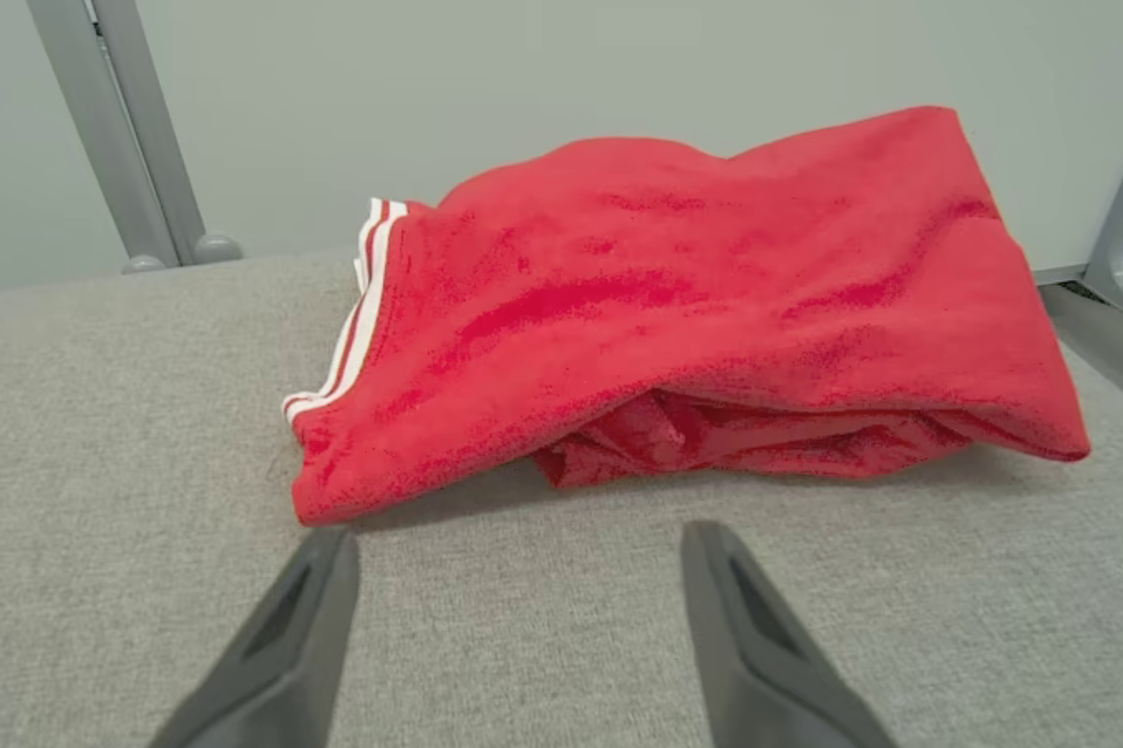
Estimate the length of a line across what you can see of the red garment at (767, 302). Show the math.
Real span ~ 19.9 cm
Opposite edges: (339, 340), (1032, 280)
Span in pixels = sqrt((1032 - 339)**2 + (340 - 280)**2) = 696 px
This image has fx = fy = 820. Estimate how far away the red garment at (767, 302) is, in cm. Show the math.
Distance = focal length * real span / span in pixels = 820 * 19.9 / 696 = 23.4 cm
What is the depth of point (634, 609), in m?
0.191
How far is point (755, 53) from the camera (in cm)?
65.1
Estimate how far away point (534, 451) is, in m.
0.228
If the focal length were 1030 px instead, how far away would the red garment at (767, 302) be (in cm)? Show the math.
Distance = focal length * real span / span in pixels = 1030 * 19.9 / 696 = 29.4 cm
